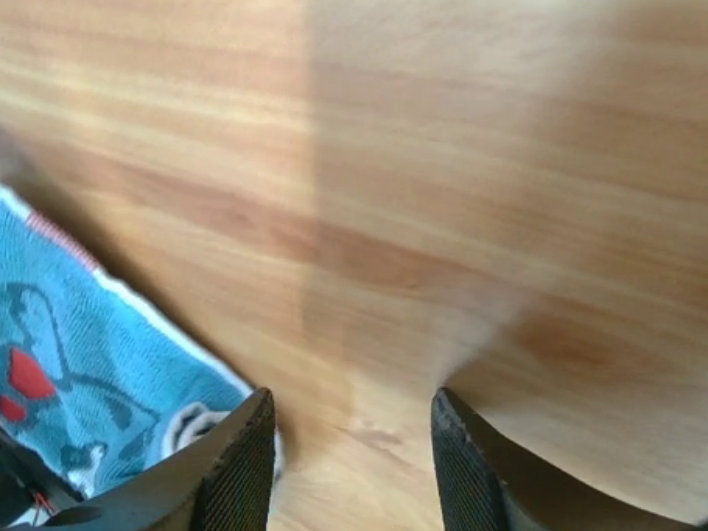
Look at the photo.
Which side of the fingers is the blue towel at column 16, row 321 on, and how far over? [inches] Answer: Left: 5.4in
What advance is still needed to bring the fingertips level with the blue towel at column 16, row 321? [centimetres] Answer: About 7.4cm
